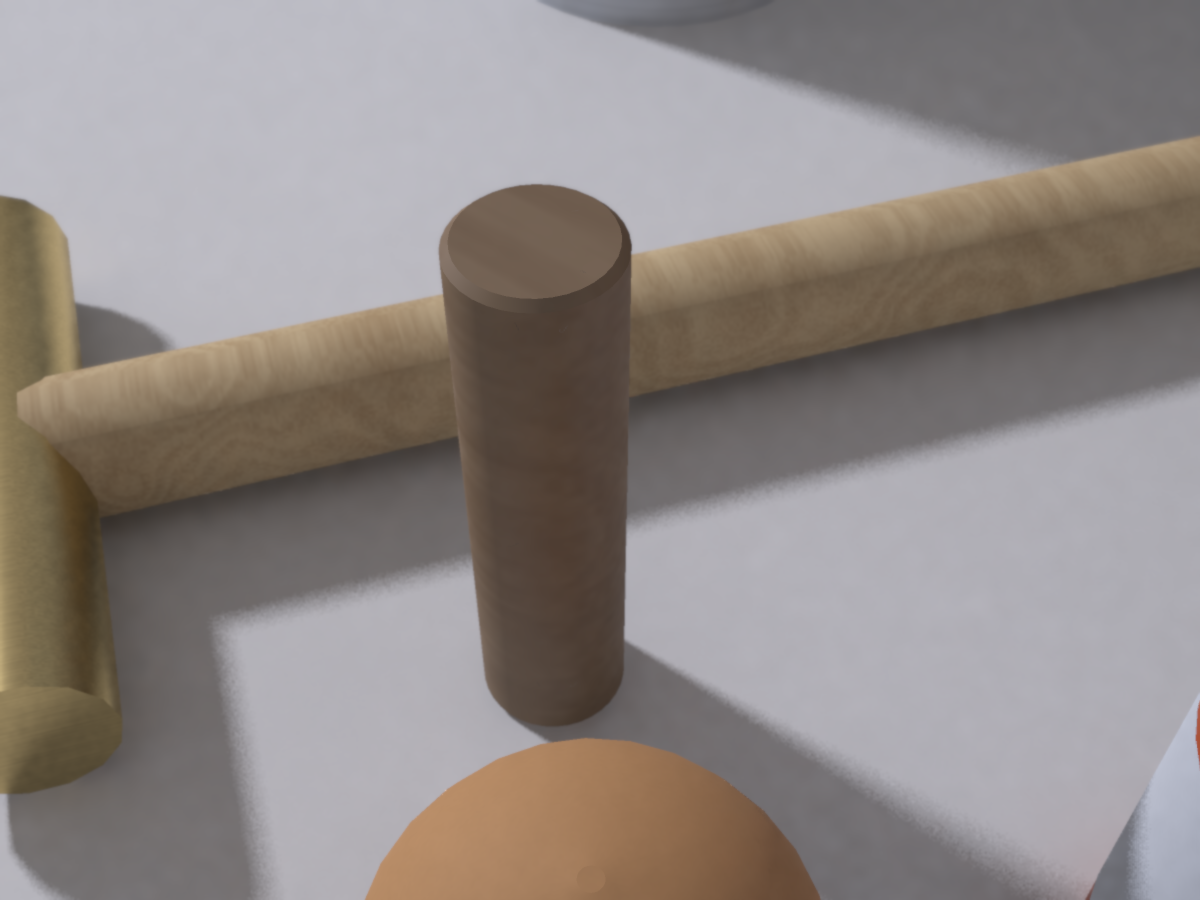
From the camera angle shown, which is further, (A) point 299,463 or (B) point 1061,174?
(B) point 1061,174

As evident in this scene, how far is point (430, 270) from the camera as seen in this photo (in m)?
0.297

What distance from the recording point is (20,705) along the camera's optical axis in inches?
8.08

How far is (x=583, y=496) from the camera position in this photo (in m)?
0.188

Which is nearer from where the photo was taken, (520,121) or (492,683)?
(492,683)

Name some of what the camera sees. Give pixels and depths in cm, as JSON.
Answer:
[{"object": "cylinder", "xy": [543, 440], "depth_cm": 17.8}]

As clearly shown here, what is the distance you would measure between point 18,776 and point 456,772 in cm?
6.3

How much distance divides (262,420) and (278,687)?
1.70 inches

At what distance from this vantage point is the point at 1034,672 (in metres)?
0.235

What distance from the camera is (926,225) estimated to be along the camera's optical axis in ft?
0.876

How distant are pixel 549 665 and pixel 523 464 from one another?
44 millimetres

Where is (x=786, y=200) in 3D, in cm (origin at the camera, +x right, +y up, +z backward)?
(3.9, 5.2, -31.1)

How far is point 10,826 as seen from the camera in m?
0.217

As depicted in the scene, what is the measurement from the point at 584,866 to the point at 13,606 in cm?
10.3

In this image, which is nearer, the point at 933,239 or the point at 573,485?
the point at 573,485

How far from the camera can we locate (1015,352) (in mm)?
282

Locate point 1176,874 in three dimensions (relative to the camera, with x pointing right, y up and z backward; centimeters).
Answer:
(6.2, -4.6, -16.1)

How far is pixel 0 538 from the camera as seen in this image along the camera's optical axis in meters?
0.219
